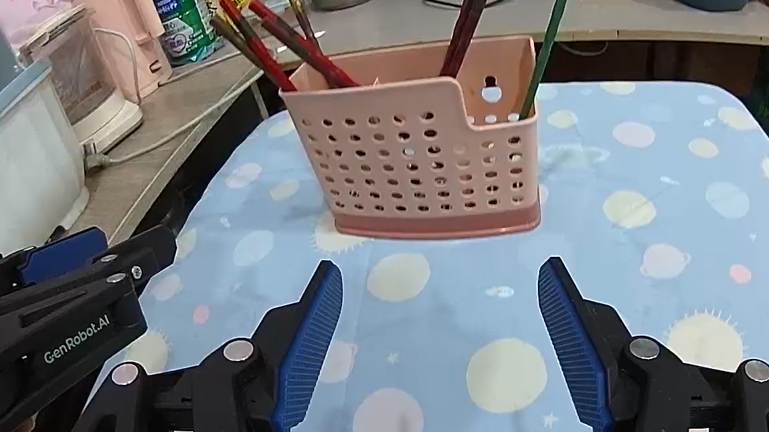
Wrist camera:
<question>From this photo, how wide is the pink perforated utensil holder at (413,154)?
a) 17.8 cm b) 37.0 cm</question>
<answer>a)</answer>
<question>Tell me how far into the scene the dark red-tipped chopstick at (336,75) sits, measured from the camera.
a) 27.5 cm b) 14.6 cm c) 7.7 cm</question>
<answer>a)</answer>
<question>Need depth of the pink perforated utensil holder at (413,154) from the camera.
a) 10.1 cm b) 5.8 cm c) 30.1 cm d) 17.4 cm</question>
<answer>c)</answer>
